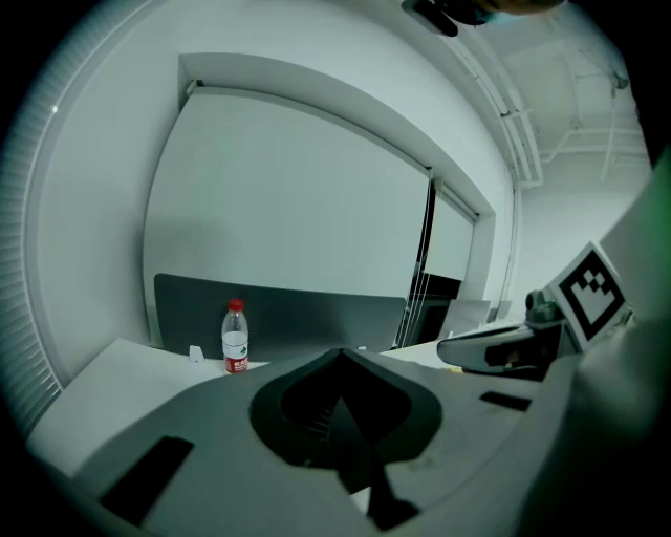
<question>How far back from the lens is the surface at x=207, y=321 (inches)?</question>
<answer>~13.3 inches</answer>
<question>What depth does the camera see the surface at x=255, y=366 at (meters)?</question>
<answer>~0.403 meters</answer>
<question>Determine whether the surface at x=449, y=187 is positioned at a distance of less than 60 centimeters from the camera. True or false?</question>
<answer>false</answer>
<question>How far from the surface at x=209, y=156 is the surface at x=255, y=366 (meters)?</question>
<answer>~0.718 meters</answer>
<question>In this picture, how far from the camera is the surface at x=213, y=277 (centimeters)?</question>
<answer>~47.5 centimeters</answer>
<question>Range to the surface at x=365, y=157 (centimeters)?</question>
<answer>~61.9 centimeters</answer>
